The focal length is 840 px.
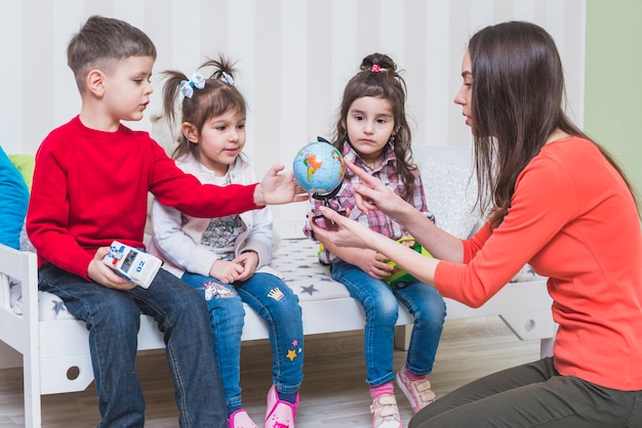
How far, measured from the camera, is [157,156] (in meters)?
2.05

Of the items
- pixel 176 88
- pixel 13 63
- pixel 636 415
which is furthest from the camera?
pixel 13 63

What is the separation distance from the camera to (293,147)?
3.13 metres

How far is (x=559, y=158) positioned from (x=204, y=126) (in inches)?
39.3

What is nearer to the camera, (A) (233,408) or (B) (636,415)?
(B) (636,415)

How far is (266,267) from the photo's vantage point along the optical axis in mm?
2168

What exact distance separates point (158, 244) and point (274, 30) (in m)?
1.25

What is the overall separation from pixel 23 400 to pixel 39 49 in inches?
44.2

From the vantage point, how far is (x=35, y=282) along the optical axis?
70.0 inches

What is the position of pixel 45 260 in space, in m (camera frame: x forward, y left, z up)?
(1.97, 0.65, -0.11)

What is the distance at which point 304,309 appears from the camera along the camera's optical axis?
2.09 m

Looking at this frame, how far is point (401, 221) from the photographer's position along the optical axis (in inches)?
70.5

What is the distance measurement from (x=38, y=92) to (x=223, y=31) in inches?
26.3

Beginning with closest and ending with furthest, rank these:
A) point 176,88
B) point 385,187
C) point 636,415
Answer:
point 636,415
point 385,187
point 176,88

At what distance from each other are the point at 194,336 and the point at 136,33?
2.34 feet

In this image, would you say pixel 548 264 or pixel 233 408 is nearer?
pixel 548 264

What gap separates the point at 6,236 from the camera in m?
2.15

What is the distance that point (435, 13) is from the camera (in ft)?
11.0

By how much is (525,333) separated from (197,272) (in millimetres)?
984

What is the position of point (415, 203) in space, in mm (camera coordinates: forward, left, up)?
(2275, -258, 29)

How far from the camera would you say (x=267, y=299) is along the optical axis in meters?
2.01

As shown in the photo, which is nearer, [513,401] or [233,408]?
[513,401]

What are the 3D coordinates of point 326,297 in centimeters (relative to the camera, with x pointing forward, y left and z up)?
(212, -1, -21)
